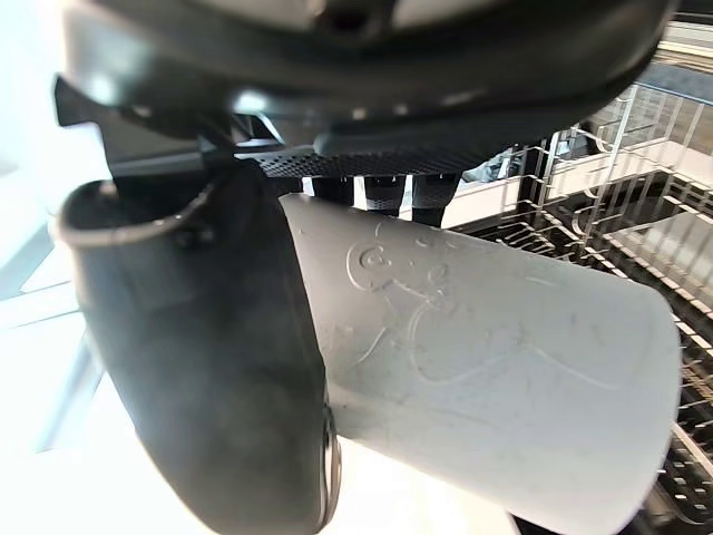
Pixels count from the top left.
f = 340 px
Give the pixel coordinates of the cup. (478, 357)
